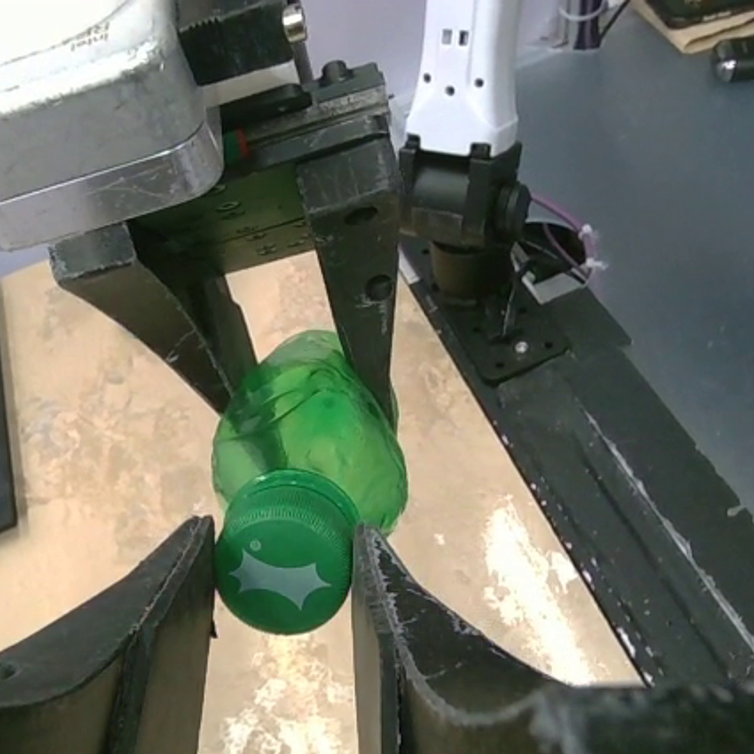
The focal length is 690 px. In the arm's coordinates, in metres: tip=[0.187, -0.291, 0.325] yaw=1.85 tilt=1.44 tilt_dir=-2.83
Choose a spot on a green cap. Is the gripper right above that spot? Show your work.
Green cap: at (284, 549)
Where the gripper would land: (283, 545)
Offset right in the picture ~ 0.004 m
Offset up in the picture ~ -0.005 m
Picture right, in the arm's axes = (cos(yaw), sin(yaw)) = (cos(1.85), sin(1.85)) = (-0.276, 0.961)
Picture up, in the arm's axes = (-sin(yaw), cos(yaw)) = (-0.961, -0.276)
Move = offset right * picture right + offset up * picture up = 0.004 * (-0.276, 0.961) + (-0.005) * (-0.961, -0.276) = (0.004, 0.005) m
Target = tip + move = (0.187, -0.291) + (0.004, 0.005) = (0.191, -0.286) m
Length of the move = sqrt(0.004**2 + 0.005**2) = 0.006 m
Lined up (within 0.02 m)? 0.006 < 0.02, so yes
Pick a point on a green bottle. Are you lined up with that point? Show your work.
Green bottle: at (304, 492)
Where the gripper would land: (283, 545)
Offset right in the picture ~ 0.007 m
Offset up in the picture ~ 0.007 m
Picture right, in the arm's axes = (cos(yaw), sin(yaw)) = (cos(1.85), sin(1.85)) = (-0.276, 0.961)
Picture up, in the arm's axes = (-sin(yaw), cos(yaw)) = (-0.961, -0.276)
Move = offset right * picture right + offset up * picture up = 0.007 * (-0.276, 0.961) + 0.007 * (-0.961, -0.276) = (-0.009, 0.005) m
Target = tip + move = (0.187, -0.291) + (-0.009, 0.005) = (0.178, -0.286) m
Length of the move = sqrt((-0.009)**2 + 0.005**2) = 0.010 m
Lined up (within 0.02 m)? 0.010 < 0.02, so yes
